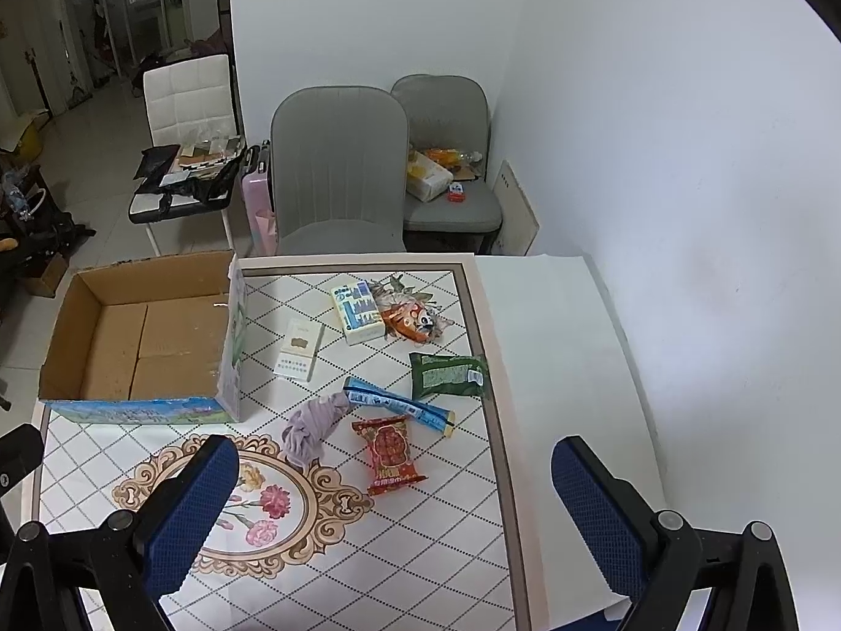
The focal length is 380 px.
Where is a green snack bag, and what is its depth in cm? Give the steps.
Location: (432, 374)
Opposite edges: (412, 376), (488, 373)
Size in pixels = √((488 − 412)² + (376 − 373)²) = 76 px
Physical size ≈ 11.7 cm
Distance = focal length × physical size ÷ size in pixels = 380 × 11.7 ÷ 76 = 58.5 cm
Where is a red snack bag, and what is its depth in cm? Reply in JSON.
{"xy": [388, 441], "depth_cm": 51.2}
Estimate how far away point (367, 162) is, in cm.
99.6
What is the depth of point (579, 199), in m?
0.819
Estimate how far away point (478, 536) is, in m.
0.472
